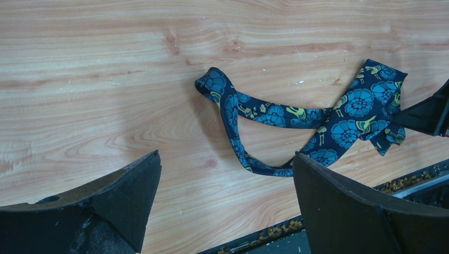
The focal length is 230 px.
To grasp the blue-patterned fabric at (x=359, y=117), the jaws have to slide right.
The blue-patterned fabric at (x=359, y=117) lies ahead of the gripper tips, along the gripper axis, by seven inches.
